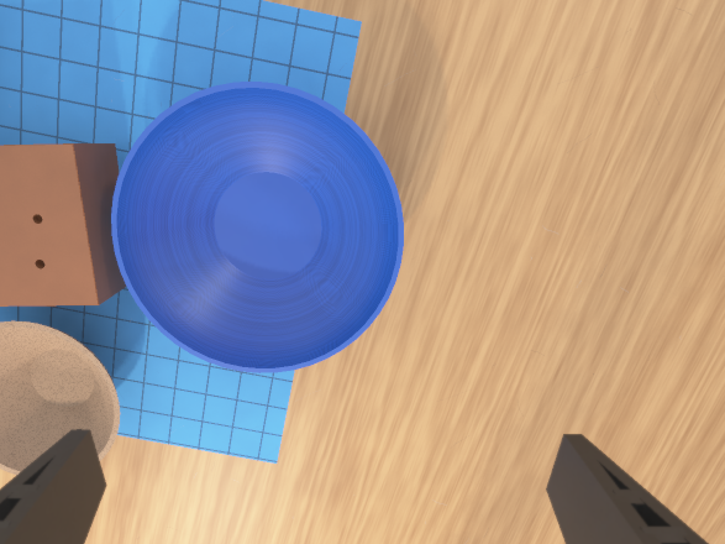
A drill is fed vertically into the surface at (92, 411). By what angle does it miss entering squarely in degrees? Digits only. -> 47
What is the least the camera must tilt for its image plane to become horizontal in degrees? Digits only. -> 14
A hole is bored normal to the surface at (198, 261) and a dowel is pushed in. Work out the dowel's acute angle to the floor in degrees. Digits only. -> 52
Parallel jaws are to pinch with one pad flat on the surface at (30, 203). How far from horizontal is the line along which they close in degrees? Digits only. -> 90
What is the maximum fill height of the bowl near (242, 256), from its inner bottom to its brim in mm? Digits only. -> 49
